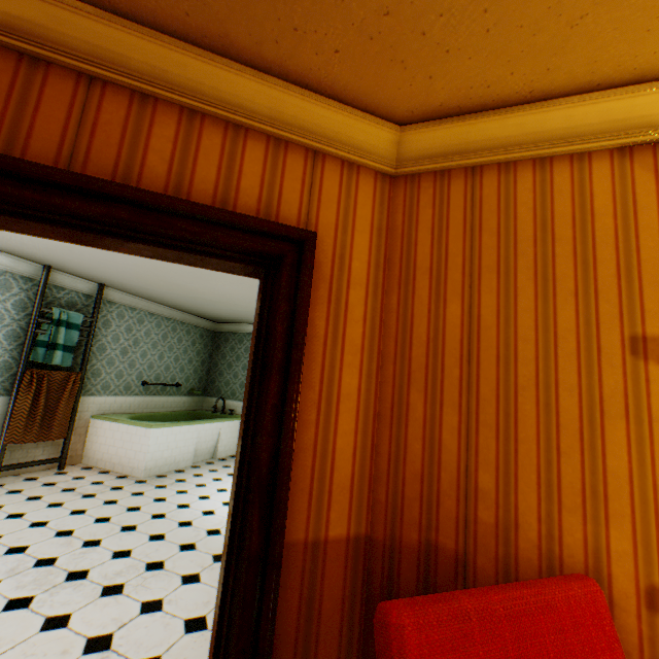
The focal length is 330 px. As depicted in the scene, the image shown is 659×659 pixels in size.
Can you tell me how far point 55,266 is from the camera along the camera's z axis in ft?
17.0

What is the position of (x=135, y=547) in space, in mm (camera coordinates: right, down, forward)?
(-1931, 2166, 3277)

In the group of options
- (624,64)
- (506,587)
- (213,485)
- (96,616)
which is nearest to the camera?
(506,587)

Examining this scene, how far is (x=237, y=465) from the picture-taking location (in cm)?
143

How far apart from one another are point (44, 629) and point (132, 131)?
311cm

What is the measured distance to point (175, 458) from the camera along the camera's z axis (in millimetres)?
6027

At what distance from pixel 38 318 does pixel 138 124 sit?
509 cm

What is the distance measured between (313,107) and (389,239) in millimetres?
771

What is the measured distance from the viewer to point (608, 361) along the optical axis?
1.41 meters

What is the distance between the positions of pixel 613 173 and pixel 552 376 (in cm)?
100

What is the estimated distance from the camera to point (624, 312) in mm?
1423

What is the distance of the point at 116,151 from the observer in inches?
56.4

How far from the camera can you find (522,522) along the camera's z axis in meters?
1.40

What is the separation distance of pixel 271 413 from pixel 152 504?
4149 mm

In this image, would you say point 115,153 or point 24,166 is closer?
point 24,166

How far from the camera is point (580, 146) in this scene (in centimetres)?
157

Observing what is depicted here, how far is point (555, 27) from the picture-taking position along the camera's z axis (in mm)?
1290

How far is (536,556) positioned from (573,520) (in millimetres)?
210

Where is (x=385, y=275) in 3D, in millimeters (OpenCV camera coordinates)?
(308, -297, 1808)

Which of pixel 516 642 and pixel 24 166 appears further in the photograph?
pixel 24 166

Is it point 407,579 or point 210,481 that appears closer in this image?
point 407,579

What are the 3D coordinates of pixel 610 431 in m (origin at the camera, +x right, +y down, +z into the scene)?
(1.16, 0.42, 1.36)

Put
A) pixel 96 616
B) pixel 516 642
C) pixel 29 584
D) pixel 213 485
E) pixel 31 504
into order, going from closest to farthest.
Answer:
pixel 516 642 < pixel 96 616 < pixel 29 584 < pixel 31 504 < pixel 213 485
